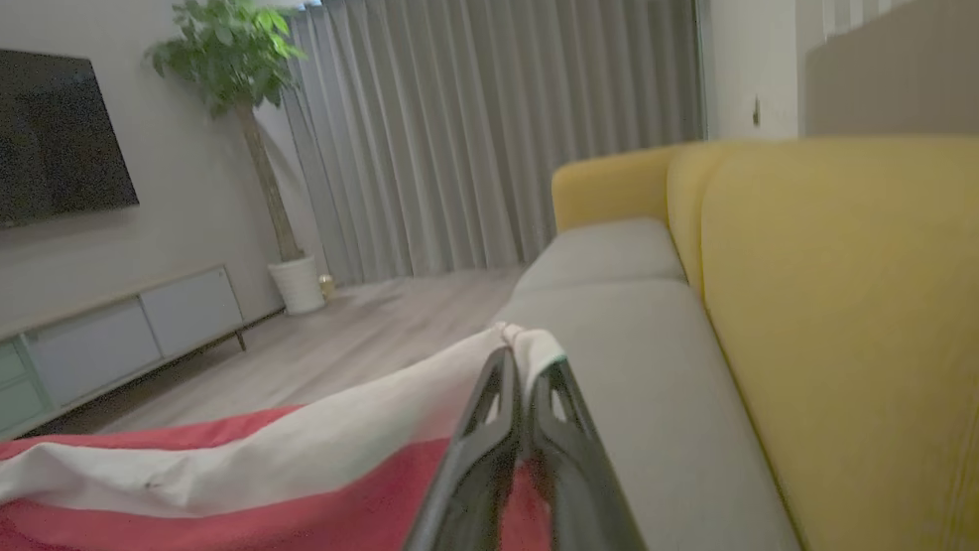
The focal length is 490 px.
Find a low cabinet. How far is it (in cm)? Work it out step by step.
Position in the image: (64, 351)
Opposite edges: (38, 323), (68, 409)
Size in the image = √((68 − 38)² + (409 − 323)²) = 91 px
Actual size ≈ 35.1 cm
Depth = focal length × actual size / size in the image = 490 × 35.1 / 91 = 189.0 cm
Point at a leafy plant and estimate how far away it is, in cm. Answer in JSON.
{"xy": [233, 55], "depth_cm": 284.2}
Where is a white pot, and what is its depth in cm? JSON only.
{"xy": [298, 285], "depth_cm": 334.8}
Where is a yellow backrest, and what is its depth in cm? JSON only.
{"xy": [927, 372], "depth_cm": 30.8}
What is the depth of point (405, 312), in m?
3.00
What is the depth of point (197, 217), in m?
2.91
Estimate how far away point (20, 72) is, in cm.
202.1
